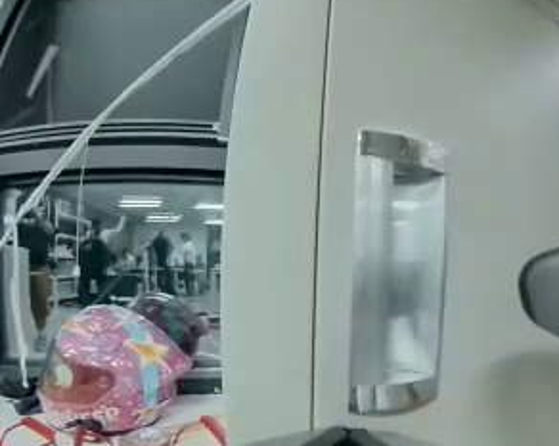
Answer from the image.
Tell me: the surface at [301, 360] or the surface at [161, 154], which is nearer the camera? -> the surface at [301, 360]
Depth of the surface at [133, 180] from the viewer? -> ~81.3 cm
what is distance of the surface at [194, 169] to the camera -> ~83.7 cm
